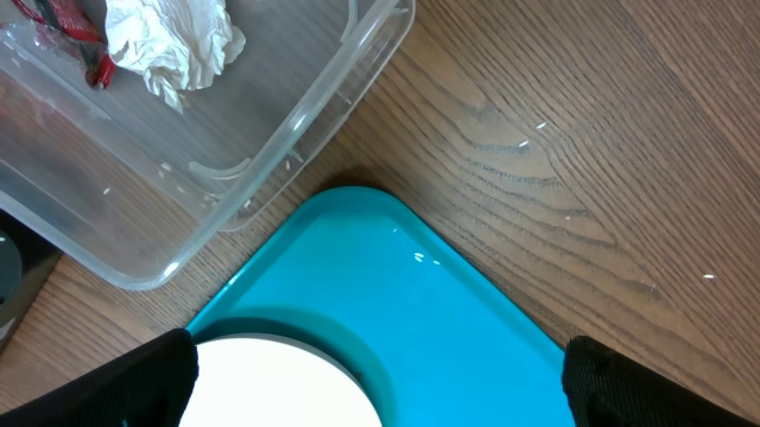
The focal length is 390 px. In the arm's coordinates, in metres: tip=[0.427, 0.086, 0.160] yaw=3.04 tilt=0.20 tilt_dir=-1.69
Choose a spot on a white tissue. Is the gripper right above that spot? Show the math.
White tissue: at (175, 40)
Spot straight below the gripper: (380, 204)
Gap right in the picture: about -0.101 m
Gap up in the picture: about 0.091 m
Picture right, in the arm's axes = (cos(yaw), sin(yaw)) = (cos(3.04), sin(3.04)) = (-0.995, 0.101)
Picture up, in the arm's axes = (-sin(yaw), cos(yaw)) = (-0.101, -0.995)
Move = gap right * picture right + gap up * picture up = -0.101 * (-0.995, 0.101) + 0.091 * (-0.101, -0.995) = (0.091, -0.101) m
Goal = tip + move = (0.427, 0.086) + (0.091, -0.101) = (0.518, -0.015) m
Distance to move = sqrt(0.091^2 + (-0.101)^2) = 0.136 m
Lined up (within 0.02 m)? 0.136 >= 0.02, so no
